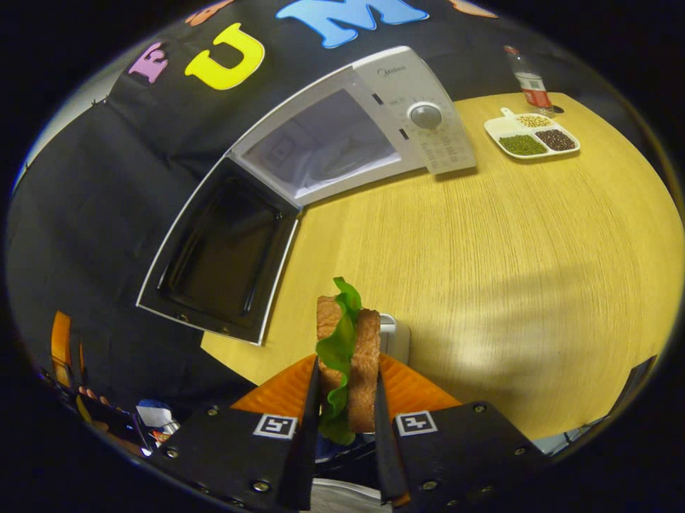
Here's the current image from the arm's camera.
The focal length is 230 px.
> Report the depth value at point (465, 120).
14.5 inches
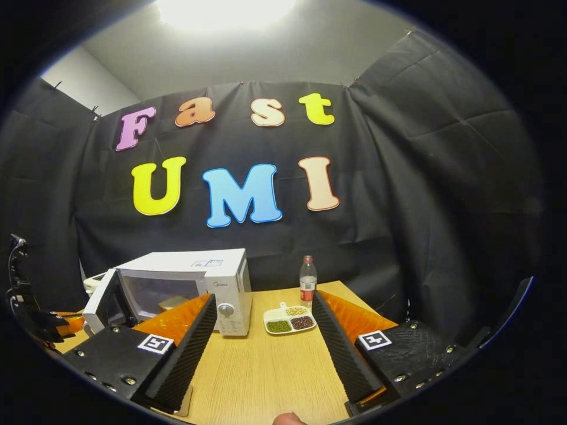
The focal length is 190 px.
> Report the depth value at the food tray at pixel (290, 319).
20.1 inches
